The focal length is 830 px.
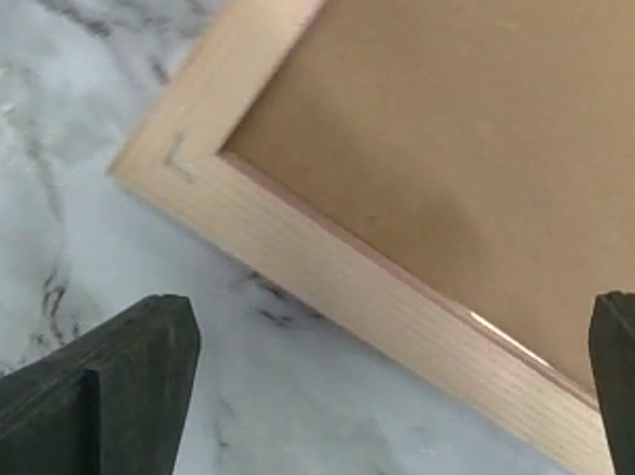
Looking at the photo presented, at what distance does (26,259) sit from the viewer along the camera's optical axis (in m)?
0.189

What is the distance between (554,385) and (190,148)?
0.096 meters

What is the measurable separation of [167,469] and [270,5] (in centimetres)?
8.8

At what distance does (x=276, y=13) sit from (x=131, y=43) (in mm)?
37

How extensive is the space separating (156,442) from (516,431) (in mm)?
88

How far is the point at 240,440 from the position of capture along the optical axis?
0.659 ft

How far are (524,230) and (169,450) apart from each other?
0.093m

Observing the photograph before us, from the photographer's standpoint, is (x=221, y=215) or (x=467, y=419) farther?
(x=467, y=419)

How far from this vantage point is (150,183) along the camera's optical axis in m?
0.168

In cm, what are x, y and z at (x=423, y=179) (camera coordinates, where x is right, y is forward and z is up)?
(2.4, 18.2, 1.3)

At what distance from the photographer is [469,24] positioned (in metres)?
0.177

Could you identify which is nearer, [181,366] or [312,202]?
[181,366]

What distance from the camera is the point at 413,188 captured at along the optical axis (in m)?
0.183

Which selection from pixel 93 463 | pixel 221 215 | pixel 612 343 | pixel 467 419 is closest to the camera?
pixel 93 463

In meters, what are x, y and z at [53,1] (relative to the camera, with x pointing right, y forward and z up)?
(-0.055, 0.180, 0.050)

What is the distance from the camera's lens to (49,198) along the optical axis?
0.613 feet

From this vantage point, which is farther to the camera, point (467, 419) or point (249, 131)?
point (467, 419)

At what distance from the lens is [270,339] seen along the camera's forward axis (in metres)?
0.197

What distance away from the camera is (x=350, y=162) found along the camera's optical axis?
0.180 m

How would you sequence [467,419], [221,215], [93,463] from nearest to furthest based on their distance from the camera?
[93,463] < [221,215] < [467,419]

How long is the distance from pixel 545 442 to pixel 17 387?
12.4 centimetres

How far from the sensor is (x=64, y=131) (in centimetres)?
18.5

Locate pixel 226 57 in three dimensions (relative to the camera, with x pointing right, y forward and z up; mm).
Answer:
(-18, 165, 35)
